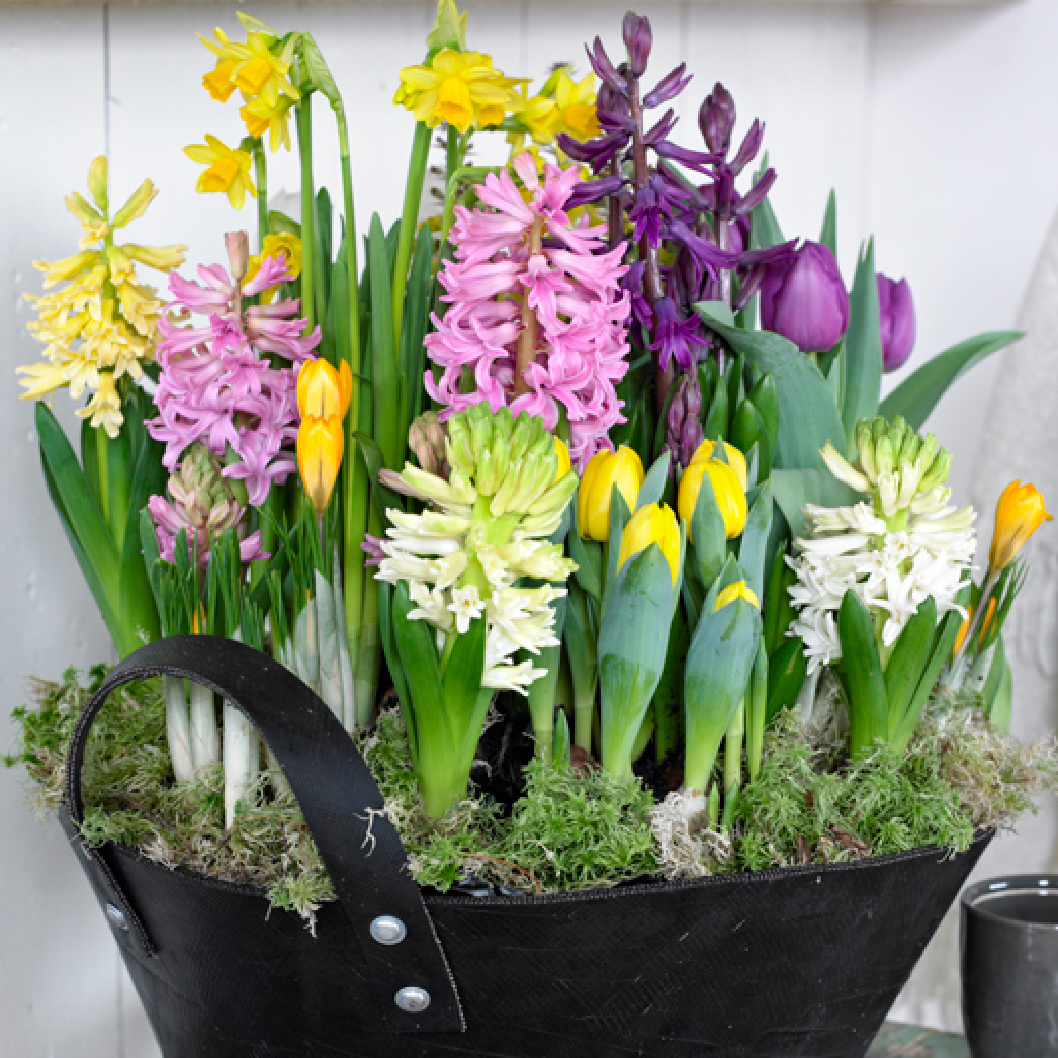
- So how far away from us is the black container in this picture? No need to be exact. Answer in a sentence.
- It's 87 centimetres away.
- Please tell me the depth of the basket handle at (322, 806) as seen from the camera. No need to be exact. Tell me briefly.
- Approximately 84 centimetres.
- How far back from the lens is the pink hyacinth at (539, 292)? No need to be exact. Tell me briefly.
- Roughly 87 centimetres from the viewpoint.
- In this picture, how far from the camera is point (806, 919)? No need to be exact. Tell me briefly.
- Looks like 89 centimetres.
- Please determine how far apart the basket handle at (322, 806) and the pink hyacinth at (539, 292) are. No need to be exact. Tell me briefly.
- About 22 centimetres, straight-line.
